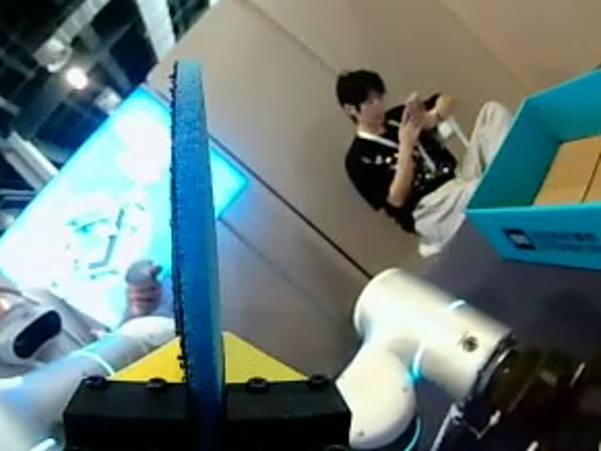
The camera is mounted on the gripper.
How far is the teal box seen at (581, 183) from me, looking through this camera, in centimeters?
69.5 cm

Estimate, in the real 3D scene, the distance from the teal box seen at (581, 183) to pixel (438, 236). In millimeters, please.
1030 mm

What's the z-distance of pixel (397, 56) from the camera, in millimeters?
2080 mm

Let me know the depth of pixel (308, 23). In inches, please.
78.6 in

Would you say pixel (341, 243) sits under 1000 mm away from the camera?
No

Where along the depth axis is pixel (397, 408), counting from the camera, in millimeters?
410 mm

